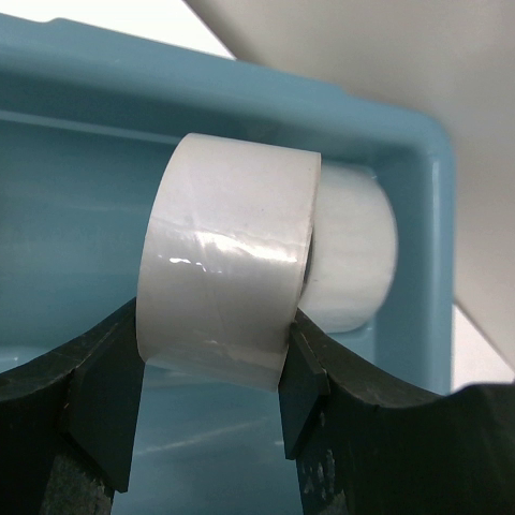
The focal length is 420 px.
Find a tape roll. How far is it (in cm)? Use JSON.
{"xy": [225, 244], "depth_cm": 11.9}
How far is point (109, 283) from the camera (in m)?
0.235
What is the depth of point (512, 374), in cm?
40.3
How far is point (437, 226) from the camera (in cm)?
23.4
